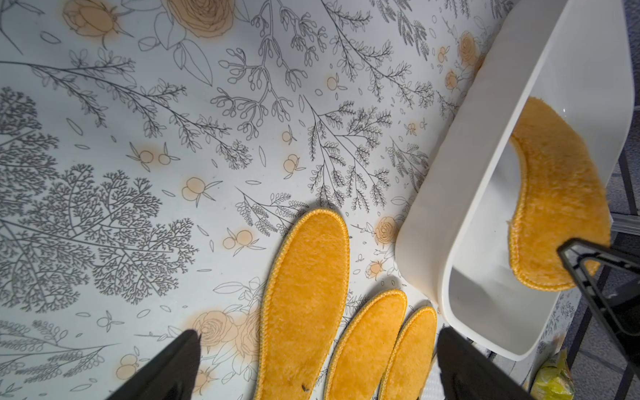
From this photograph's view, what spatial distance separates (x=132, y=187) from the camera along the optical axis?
14.2 centimetres

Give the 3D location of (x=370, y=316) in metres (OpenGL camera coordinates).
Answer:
(0.051, -0.110, -0.247)

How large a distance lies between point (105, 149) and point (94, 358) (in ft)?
0.388

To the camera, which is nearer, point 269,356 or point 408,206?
point 269,356

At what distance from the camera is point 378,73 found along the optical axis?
0.213 meters

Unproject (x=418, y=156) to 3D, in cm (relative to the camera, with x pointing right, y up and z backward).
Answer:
(10.0, 4.1, -25.1)

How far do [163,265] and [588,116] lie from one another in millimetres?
527

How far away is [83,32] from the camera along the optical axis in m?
0.122

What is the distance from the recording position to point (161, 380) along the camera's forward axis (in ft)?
0.246

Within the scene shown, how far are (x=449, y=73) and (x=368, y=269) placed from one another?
0.205 metres

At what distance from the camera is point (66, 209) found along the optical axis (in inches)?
5.08

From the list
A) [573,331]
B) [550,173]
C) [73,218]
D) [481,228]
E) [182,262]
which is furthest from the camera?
[573,331]

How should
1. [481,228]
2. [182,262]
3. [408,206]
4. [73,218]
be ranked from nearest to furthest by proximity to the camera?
[73,218], [182,262], [408,206], [481,228]

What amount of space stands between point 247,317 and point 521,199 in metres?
0.235

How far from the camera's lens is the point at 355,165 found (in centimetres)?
21.6

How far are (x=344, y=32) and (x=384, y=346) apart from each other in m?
0.285

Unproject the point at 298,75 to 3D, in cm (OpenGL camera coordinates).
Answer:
(-1.6, 8.5, -17.9)

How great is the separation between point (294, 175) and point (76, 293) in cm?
14.8

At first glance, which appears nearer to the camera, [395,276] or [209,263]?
[209,263]

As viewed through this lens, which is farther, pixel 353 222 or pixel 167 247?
pixel 353 222

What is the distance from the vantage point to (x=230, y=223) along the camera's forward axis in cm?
17.2

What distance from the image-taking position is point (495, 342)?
10.07 inches

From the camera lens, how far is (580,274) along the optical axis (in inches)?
6.98
